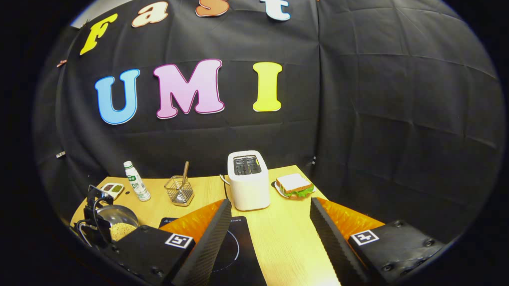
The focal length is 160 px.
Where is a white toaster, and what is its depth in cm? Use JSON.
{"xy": [246, 164], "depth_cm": 54.7}
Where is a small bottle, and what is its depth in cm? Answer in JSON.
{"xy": [144, 191], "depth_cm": 47.2}
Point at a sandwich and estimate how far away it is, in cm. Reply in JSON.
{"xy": [295, 186], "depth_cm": 54.7}
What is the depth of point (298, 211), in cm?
46.7
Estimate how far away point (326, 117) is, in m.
1.02
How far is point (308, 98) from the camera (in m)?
1.01
